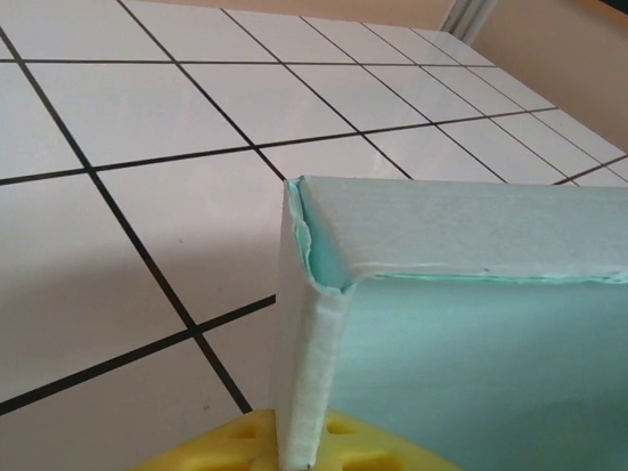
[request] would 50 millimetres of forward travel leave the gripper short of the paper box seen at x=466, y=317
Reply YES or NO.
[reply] NO
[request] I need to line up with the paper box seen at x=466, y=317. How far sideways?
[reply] Right: 43 millimetres
